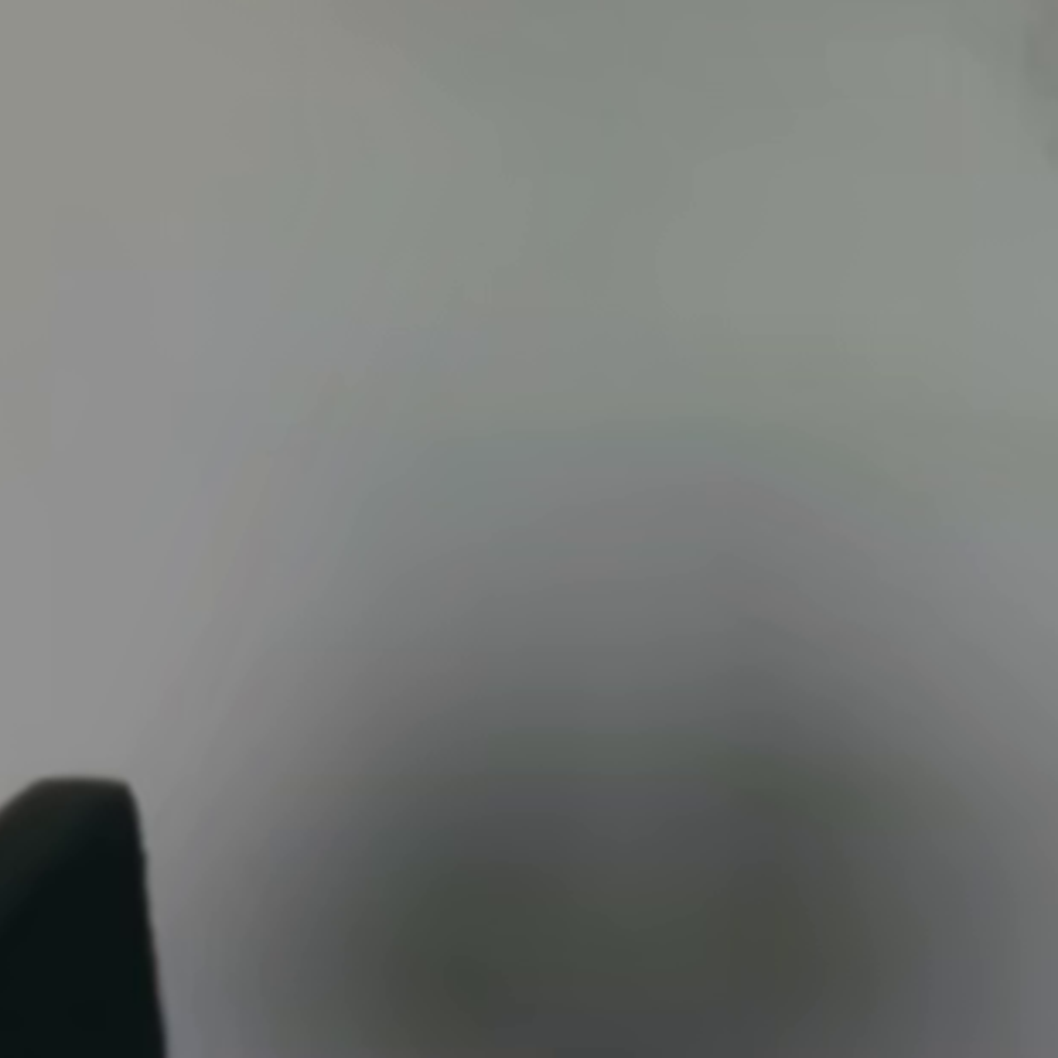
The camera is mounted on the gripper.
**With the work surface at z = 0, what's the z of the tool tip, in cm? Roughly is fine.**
21

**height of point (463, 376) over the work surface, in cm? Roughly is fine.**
0

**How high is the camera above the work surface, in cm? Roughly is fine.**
33

